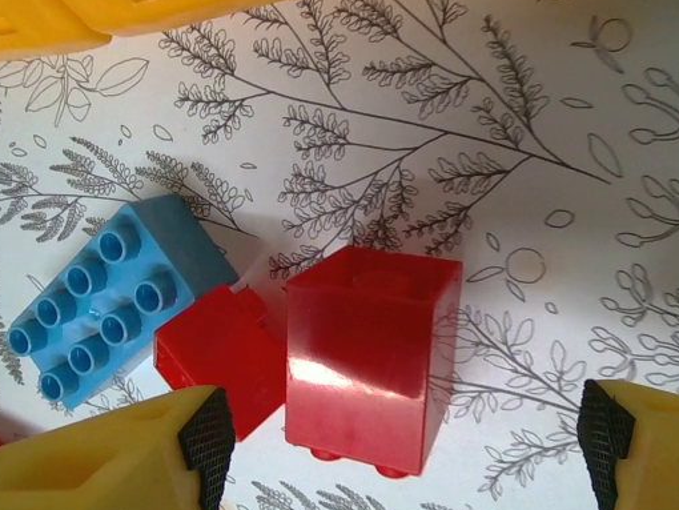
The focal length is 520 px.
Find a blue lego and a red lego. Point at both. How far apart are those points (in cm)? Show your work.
Blue lego: pixel (151, 261), depth ≈ 13.3 cm
Red lego: pixel (373, 314), depth ≈ 10.3 cm
Gap in the image plane ≈ 5.9 cm
Depth gap = 13.3 − 10.3 = 3.0 cm
Total distance = √(gap in the image plane² + depth gap²) = √(5.9² + 3.0²) = 6.6 cm
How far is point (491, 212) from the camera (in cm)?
12.5
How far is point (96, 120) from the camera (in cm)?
15.5
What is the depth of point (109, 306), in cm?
14.1
